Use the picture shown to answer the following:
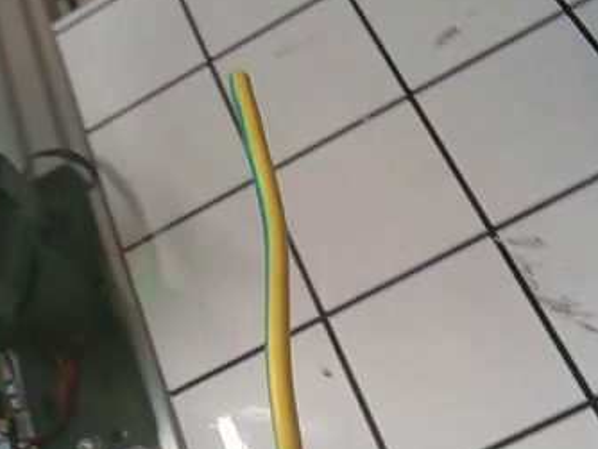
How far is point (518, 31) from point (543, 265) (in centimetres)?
14.4

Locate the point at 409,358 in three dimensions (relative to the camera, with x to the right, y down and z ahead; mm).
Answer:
(57, 69, 360)

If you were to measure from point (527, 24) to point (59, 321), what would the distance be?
312 millimetres

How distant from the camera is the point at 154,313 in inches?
16.42

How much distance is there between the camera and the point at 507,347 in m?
0.346

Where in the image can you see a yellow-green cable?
[278, 312]

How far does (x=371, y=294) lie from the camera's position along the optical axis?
38.0 cm

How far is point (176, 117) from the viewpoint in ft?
1.545

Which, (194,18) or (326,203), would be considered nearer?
(326,203)

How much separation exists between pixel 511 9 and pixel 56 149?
30.0 cm

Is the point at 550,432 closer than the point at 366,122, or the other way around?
the point at 550,432

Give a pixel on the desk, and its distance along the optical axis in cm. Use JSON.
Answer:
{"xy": [478, 147], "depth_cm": 39.4}

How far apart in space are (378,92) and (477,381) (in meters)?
0.182

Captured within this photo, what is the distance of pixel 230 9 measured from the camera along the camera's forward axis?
0.493 m

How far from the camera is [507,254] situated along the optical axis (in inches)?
14.39

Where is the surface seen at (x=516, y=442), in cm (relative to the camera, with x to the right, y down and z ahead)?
(10.3, 10.4, 32.8)

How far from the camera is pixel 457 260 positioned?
373 millimetres

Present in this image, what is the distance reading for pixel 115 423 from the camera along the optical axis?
0.387 metres

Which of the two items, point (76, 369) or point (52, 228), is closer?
point (76, 369)
